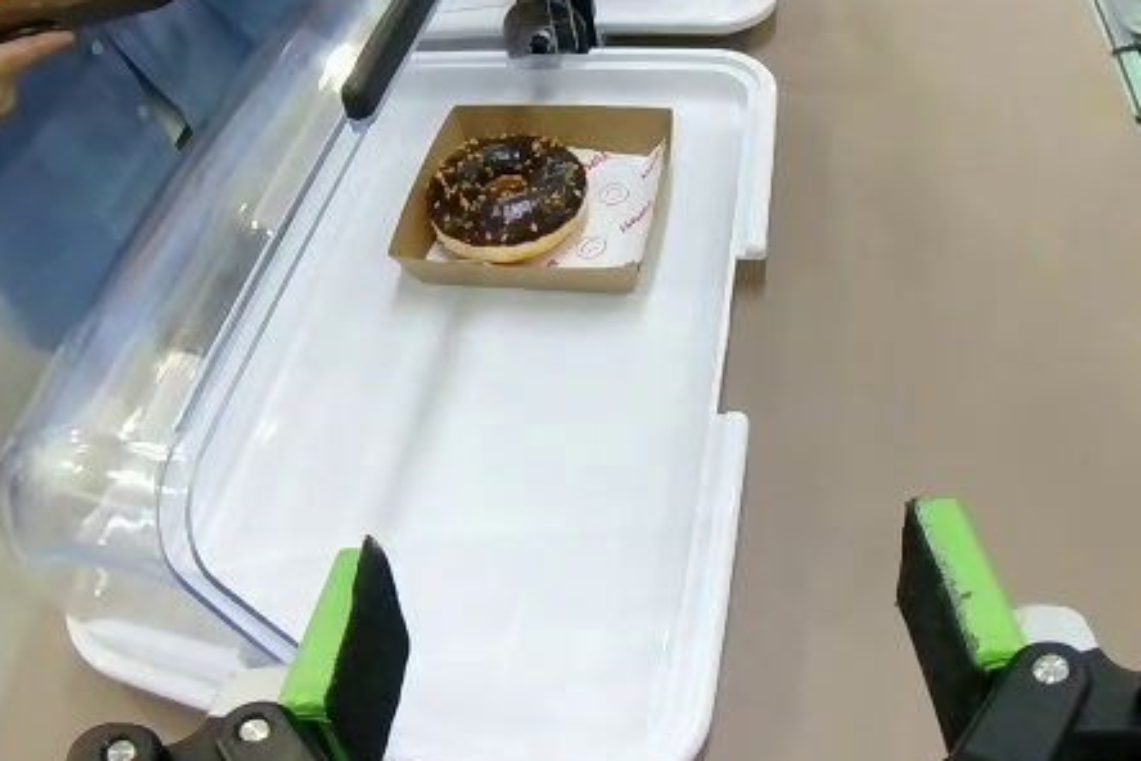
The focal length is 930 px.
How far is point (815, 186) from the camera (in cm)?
53.7
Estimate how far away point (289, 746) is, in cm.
9.0
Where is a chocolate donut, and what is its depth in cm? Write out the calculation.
Position in the image: (510, 194)
Opposite edges: (427, 199), (584, 199)
Apparent size = 584 - 427 = 157 px
Real size ≈ 9.0 cm
Depth = focal length × real size / apparent size = 930 × 9.0 / 157 = 53.3 cm
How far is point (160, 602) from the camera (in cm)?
40.2
